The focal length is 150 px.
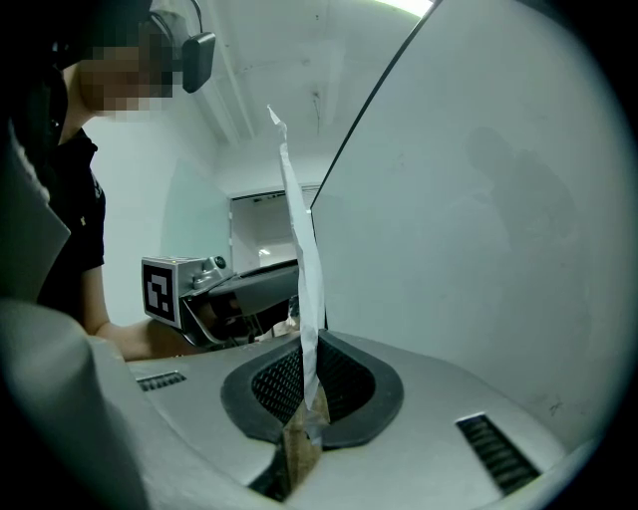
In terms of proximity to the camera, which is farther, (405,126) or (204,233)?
(204,233)

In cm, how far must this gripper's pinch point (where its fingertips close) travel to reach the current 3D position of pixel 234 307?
8.1

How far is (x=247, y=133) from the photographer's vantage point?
5.905ft

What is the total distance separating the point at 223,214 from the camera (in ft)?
5.240

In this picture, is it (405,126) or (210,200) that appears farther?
(210,200)

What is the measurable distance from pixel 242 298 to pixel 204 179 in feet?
5.935

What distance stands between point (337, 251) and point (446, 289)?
16.98 inches

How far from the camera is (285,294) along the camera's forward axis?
0.145 m

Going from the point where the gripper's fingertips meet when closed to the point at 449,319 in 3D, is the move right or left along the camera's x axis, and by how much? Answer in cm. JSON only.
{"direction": "right", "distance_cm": 22.1}

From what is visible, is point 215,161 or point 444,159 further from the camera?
point 215,161

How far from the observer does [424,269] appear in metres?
0.240

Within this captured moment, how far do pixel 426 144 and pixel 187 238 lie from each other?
158.4cm

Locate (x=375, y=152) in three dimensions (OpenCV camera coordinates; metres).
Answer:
(0.134, -0.243, 0.311)

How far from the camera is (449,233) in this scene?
0.190 metres

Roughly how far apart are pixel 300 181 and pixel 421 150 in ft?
5.770

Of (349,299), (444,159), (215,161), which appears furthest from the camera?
(215,161)

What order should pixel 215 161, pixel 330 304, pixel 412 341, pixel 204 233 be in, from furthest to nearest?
pixel 215 161 > pixel 204 233 > pixel 330 304 > pixel 412 341

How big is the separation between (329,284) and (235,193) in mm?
1724

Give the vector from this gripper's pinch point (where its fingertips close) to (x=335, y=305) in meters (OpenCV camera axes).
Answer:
(0.082, 0.189, 0.576)

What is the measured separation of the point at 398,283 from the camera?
306 mm

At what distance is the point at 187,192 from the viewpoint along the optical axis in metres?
1.052

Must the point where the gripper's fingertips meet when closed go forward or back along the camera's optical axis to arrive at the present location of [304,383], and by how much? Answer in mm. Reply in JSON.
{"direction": "back", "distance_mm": 24}

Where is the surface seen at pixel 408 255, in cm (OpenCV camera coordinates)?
(17.7, 0.4, 27.5)

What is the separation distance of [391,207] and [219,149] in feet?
8.695

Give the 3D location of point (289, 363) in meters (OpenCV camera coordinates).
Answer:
(-0.017, 0.062, 0.073)

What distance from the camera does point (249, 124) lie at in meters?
1.717

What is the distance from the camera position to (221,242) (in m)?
1.526
